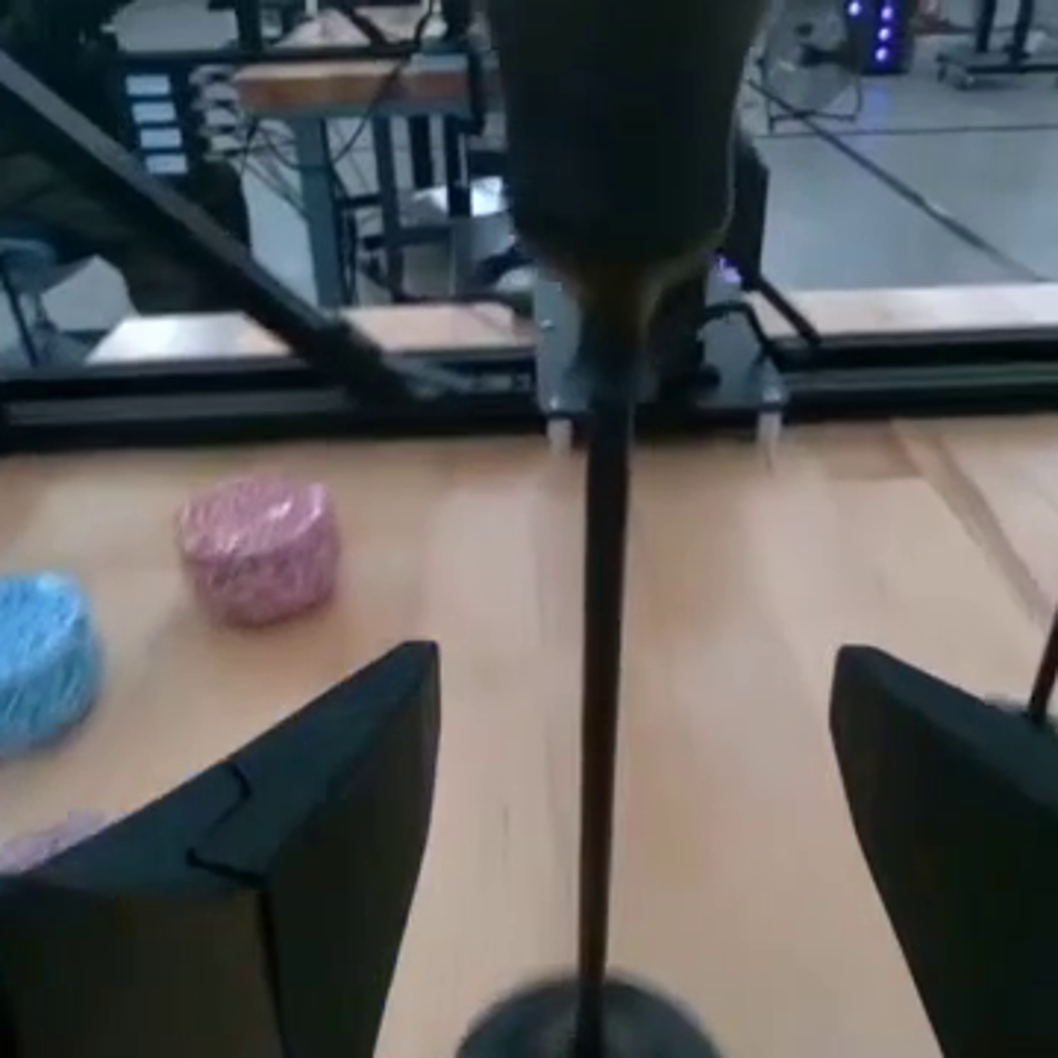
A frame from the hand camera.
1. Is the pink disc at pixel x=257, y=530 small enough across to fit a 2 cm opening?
no
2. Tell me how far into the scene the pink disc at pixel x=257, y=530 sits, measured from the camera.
36.2 cm
